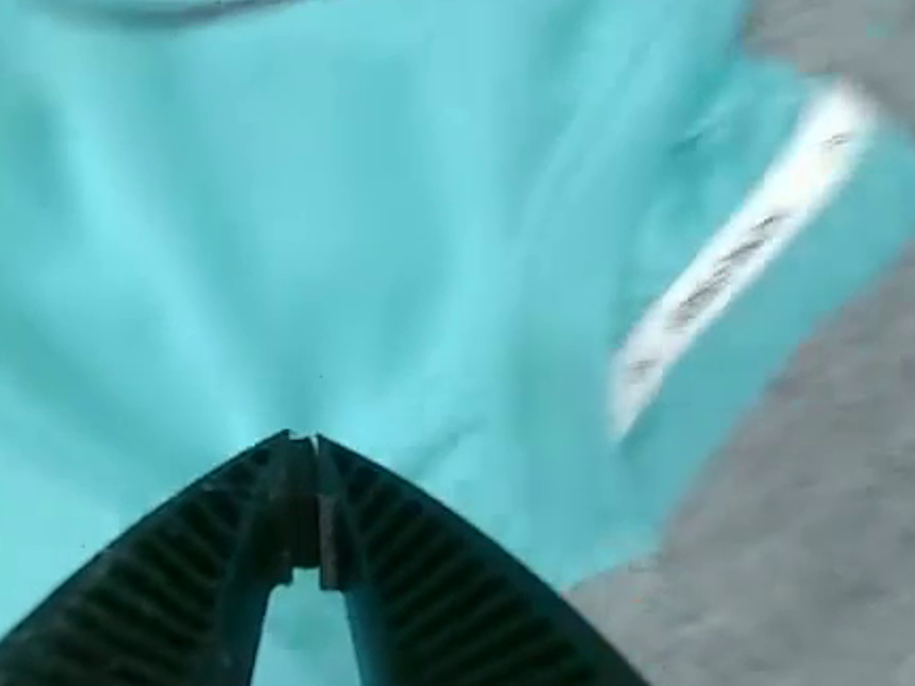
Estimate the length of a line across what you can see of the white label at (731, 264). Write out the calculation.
Physical span ≈ 8.0 cm
Endpoints: (614, 418), (864, 93)
Span in the image = sqrt((864 - 614)^2 + (418 - 93)^2) = 410 px
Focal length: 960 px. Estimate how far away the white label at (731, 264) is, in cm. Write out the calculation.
Distance from the camera = focal length * physical span / span in the image = 960 * 8.0 / 410 = 18.7 cm
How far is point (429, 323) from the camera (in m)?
0.193
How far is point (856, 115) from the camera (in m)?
0.190
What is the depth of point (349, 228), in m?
0.185
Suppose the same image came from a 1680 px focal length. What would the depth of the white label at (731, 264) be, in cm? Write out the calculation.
Distance from the camera = focal length * physical span / span in the image = 1680 * 8.0 / 410 = 32.8 cm
